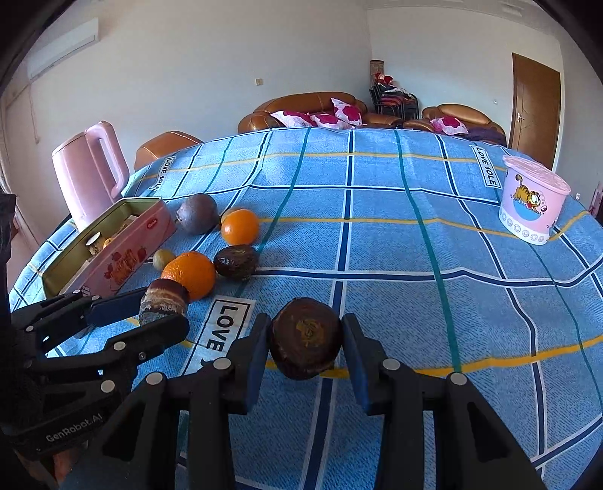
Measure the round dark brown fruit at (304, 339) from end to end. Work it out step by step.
True size ≈ 3.5 cm
Endpoints: (271, 325), (337, 354)
Size in the image = sqrt((337 - 271)^2 + (354 - 325)^2) = 72 px
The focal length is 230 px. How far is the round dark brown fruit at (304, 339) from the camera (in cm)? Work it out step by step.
Distance = focal length * true size / size in the image = 230 * 3.5 / 72 = 11.2 cm
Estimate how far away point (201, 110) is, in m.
1.86
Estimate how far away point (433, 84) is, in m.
2.53
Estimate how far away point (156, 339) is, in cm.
10.0
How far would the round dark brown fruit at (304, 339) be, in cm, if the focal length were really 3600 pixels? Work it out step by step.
Distance = focal length * true size / size in the image = 3600 * 3.5 / 72 = 175.0 cm
